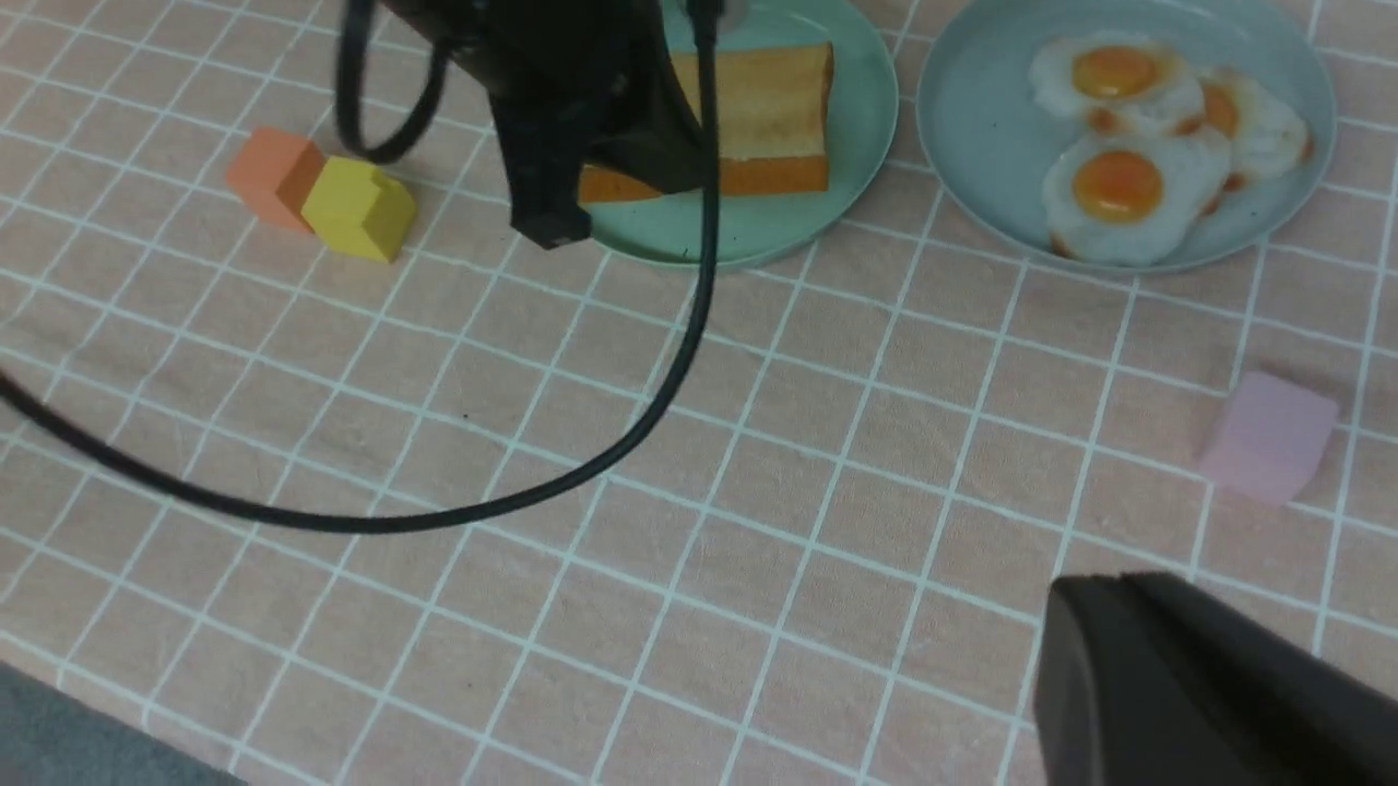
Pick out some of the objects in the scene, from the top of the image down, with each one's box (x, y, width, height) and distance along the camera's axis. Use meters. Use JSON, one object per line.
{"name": "green plate", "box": [590, 0, 308, 267], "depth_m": 0.499}
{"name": "green plate", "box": [916, 0, 421, 275], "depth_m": 0.483}
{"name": "fried egg", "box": [1029, 31, 176, 105], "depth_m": 0.471}
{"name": "bread slice", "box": [579, 43, 255, 161], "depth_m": 0.454}
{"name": "fried egg", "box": [1197, 67, 117, 124], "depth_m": 0.450}
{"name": "orange block", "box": [226, 127, 99, 106], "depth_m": 0.494}
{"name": "fried egg", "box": [1042, 127, 188, 139], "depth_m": 0.447}
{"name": "yellow block", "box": [301, 157, 116, 105], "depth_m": 0.478}
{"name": "pink block", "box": [1199, 372, 140, 133], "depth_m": 0.372}

